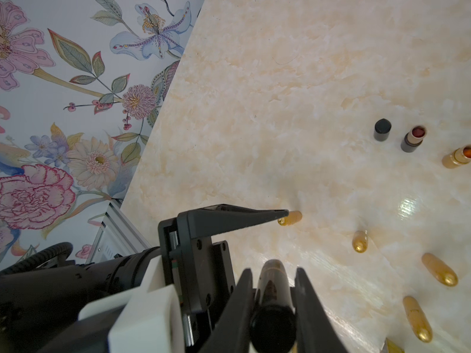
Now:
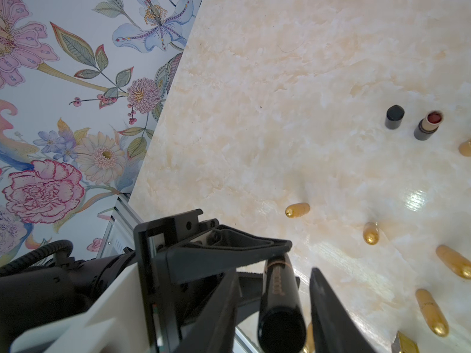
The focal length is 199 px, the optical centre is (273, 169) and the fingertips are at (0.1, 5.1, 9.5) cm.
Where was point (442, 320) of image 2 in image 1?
[426, 326]
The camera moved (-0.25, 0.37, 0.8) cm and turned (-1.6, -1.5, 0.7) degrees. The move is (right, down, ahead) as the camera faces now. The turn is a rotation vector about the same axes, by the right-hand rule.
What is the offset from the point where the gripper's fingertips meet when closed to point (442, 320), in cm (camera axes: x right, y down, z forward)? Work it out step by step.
In image 1: (426, 326)
Lens distortion: small
Without the rotation = (426, 326) rotated by (1.6, 1.5, -0.7) degrees = (433, 318)
Disparity in x = 433 - 442 = -9 px, too small to triangulate
Depth ≈ 20.1 cm
Right of the camera ≈ 17.2 cm
Down from the camera ≈ 14.3 cm
Offset = (right, down, depth) - fingertips = (17.2, 14.3, 20.1) - (0.1, 5.1, 9.5) = (17.1, 9.2, 10.6) cm
Would closing now pinch that exact spot? no
